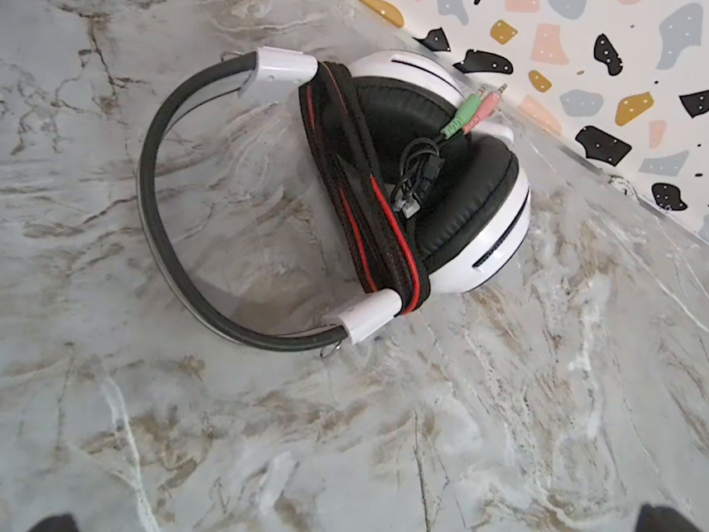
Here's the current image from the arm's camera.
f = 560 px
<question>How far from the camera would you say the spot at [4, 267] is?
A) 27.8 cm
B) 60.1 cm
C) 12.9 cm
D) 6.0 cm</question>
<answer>A)</answer>
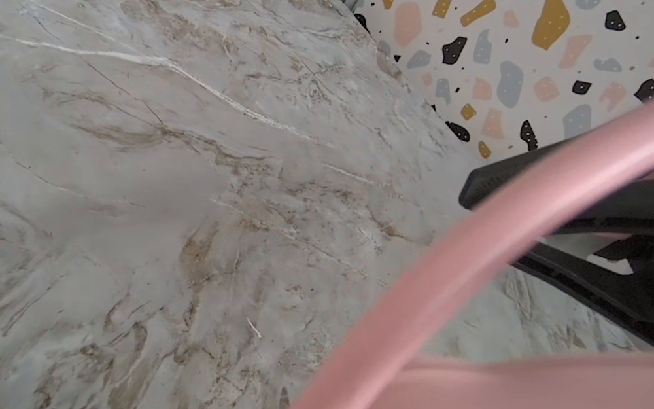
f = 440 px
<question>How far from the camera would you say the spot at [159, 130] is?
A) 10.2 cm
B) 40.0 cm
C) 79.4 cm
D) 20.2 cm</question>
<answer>B)</answer>
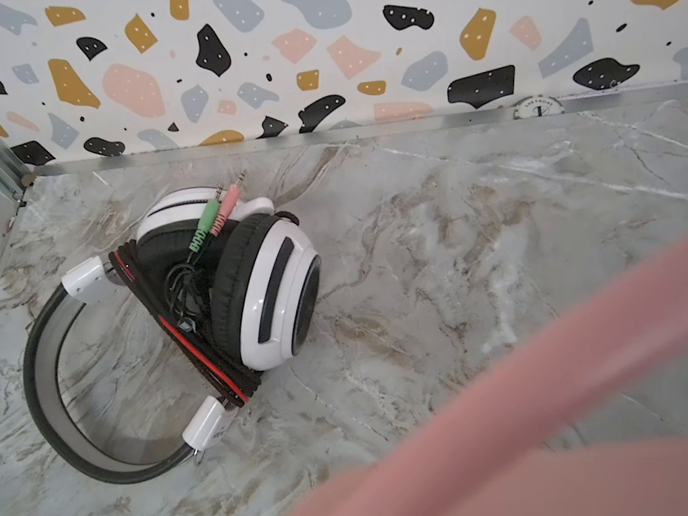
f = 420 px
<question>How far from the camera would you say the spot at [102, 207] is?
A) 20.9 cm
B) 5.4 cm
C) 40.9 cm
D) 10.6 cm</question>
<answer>C)</answer>
